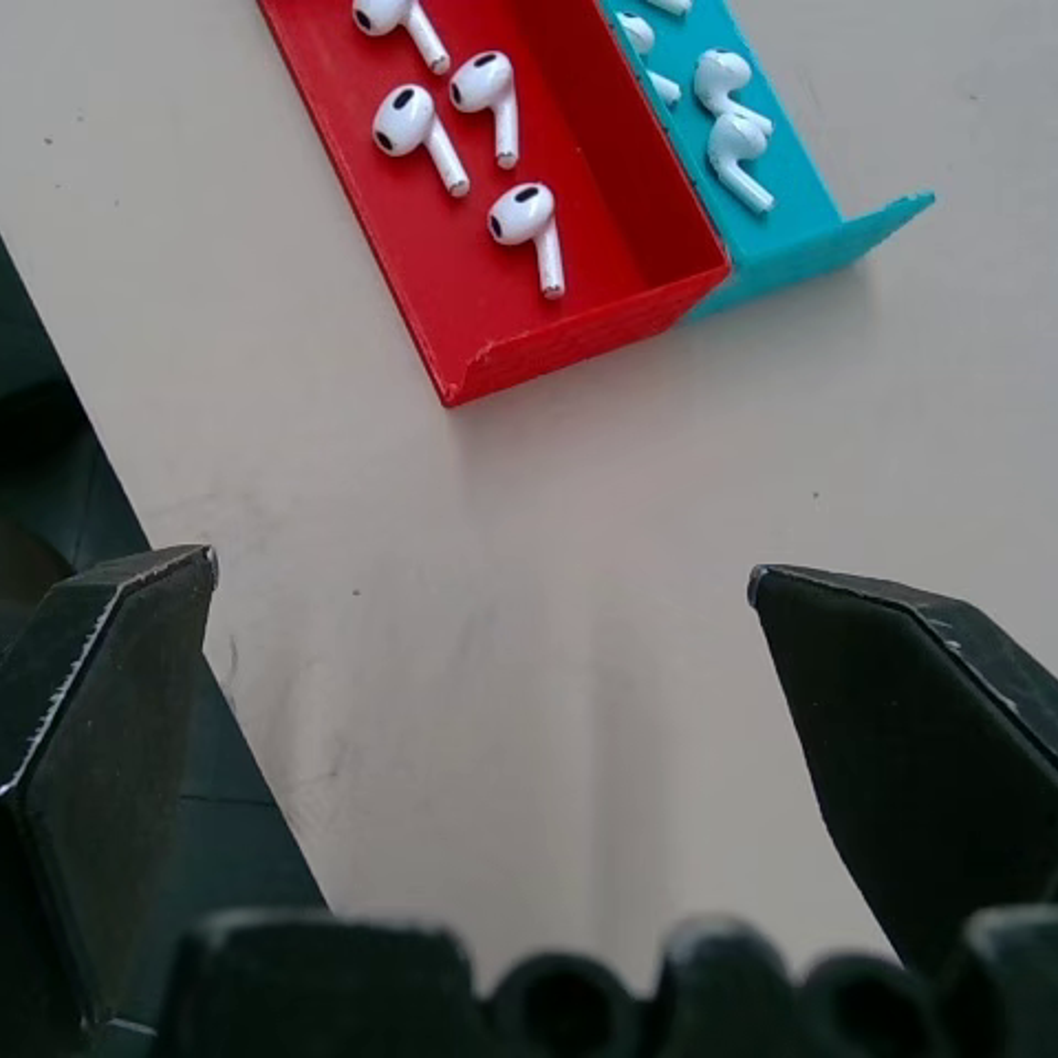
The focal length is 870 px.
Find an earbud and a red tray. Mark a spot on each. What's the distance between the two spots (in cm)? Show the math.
Earbud: at (521, 219), depth: about 22.4 cm
Red tray: at (644, 254), depth: about 23.6 cm
Difference in the image plane: about 3.5 cm
Depth difference = 23.6 - 22.4 = 1.2 cm
Total distance = sqrt(difference in the image plane^2 + depth difference^2) = sqrt(3.5^2 + 1.2^2) = 3.7 cm
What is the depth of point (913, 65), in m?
0.293
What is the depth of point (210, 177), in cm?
22.2
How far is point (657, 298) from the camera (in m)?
0.207
